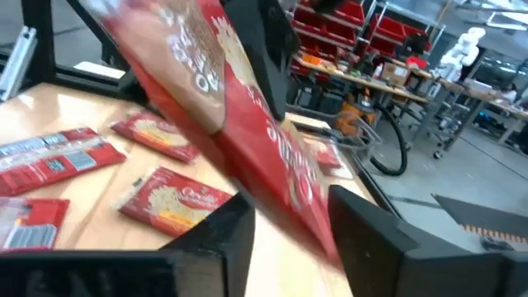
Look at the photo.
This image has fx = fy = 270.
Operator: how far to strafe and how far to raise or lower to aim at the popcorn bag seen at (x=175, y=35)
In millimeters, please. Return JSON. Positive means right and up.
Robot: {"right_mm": -37, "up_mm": 60}
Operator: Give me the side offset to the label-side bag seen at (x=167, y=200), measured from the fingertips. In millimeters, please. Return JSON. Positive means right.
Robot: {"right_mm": -145}
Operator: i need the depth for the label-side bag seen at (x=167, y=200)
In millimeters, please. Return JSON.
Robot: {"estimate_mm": 365}
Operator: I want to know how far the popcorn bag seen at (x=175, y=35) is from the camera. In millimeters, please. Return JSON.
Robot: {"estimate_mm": 79}
